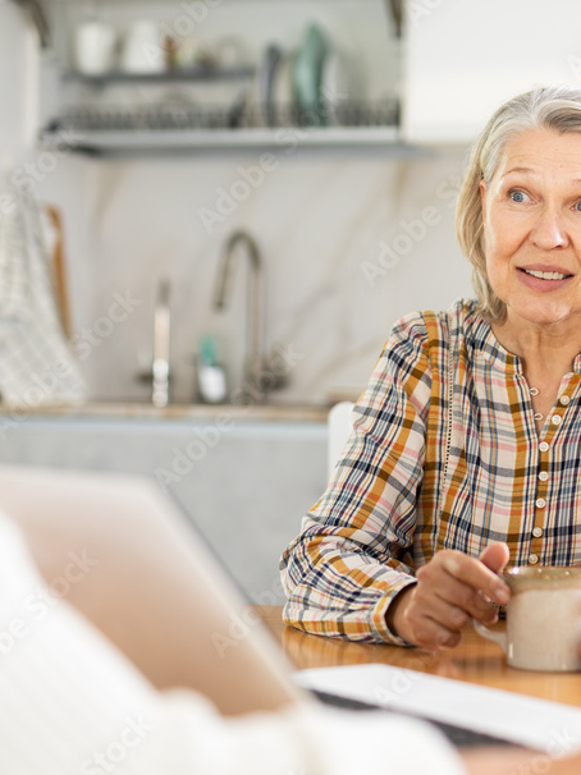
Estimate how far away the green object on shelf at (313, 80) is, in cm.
326.2
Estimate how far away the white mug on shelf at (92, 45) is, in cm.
343.4
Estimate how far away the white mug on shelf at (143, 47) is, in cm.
340.6
